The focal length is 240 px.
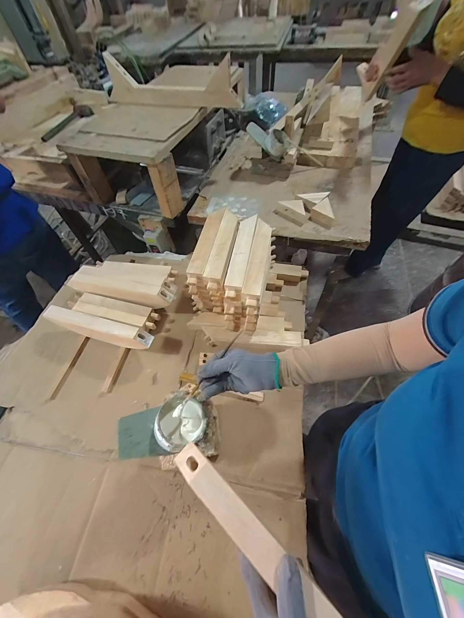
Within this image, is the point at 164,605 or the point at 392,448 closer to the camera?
the point at 392,448

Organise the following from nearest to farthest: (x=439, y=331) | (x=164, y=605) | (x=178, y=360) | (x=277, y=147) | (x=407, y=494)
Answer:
(x=407, y=494), (x=439, y=331), (x=164, y=605), (x=178, y=360), (x=277, y=147)

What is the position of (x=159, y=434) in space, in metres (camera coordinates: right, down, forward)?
(-0.116, 0.200, 0.384)

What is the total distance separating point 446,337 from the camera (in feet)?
0.826

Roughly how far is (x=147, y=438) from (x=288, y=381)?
0.843 ft

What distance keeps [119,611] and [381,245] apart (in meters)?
1.797

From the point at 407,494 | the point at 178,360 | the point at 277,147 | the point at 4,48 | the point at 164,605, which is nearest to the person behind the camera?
the point at 407,494

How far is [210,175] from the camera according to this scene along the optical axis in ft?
3.121

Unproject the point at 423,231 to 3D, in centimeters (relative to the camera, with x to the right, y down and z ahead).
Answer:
(154.2, -62.0, 193.7)

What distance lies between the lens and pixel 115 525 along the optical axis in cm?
48.2

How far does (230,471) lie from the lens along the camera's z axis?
50.6 centimetres

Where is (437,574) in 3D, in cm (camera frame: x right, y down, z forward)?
(14.5, 18.7, 17.0)

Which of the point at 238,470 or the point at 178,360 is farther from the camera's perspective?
the point at 178,360

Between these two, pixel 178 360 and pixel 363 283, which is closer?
pixel 178 360

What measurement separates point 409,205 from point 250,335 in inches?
47.75

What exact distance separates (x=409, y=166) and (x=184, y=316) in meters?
1.254

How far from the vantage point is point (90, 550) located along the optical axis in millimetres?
461

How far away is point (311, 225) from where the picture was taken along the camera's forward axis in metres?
0.782

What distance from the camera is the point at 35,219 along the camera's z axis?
94.2cm

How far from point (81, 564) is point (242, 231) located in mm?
781

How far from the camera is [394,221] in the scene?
1317 mm

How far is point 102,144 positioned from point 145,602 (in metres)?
1.103

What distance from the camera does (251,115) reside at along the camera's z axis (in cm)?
117.8
